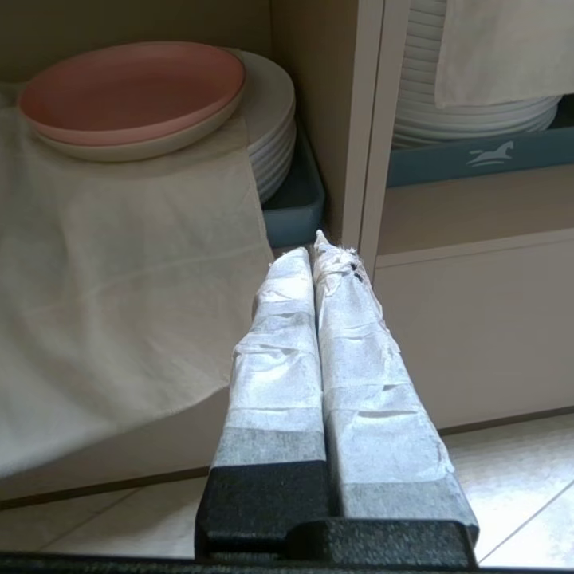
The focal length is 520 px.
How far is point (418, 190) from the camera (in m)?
0.45
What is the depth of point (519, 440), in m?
0.70
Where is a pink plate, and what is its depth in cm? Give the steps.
Position in the image: (124, 94)
Edge pixels: (22, 113), (244, 72)
Size in pixels = √((244 - 22)² + (113 - 72)²) = 226 px
True size ≈ 17.8 cm
Depth = focal length · true size / size in pixels = 520 · 17.8 / 226 = 41.0 cm
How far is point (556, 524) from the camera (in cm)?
65.3
